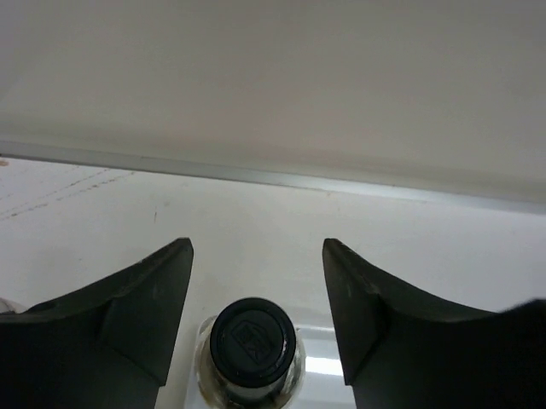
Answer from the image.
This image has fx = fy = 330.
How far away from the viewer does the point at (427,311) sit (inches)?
Around 2.6 in.

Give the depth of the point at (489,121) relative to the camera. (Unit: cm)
Around 36.6 cm.

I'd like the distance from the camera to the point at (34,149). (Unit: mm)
Around 471 mm.

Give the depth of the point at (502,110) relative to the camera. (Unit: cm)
Around 35.0 cm.

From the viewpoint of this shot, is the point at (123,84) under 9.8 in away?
No.

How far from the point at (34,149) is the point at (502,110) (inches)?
Around 23.5 in.

